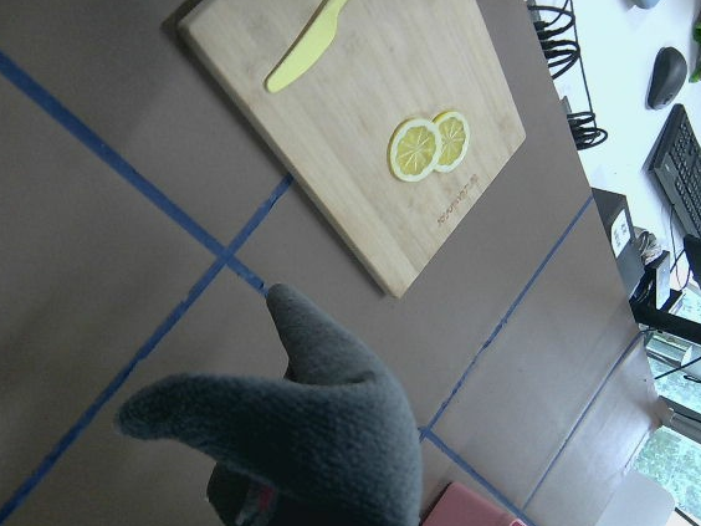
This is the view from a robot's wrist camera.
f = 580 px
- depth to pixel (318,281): 52.5 centimeters
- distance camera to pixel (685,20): 103.8 centimeters
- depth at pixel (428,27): 49.3 centimeters
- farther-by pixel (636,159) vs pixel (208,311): 62.0 centimeters
